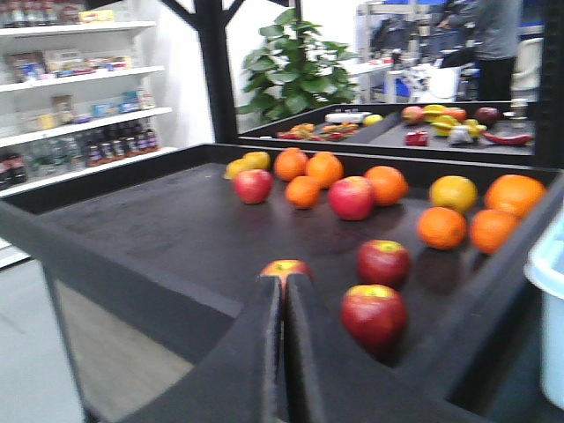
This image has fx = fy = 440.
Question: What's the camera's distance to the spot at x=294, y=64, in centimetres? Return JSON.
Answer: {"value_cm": 300.4}

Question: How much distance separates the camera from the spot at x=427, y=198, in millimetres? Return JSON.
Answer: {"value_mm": 999}

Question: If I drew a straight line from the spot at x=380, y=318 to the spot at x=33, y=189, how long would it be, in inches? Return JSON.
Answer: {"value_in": 41.5}

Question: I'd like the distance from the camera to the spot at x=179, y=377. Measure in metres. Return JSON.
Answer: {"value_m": 0.812}

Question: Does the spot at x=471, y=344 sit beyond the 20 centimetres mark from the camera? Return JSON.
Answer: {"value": true}

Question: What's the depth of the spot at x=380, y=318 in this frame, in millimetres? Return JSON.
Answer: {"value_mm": 478}

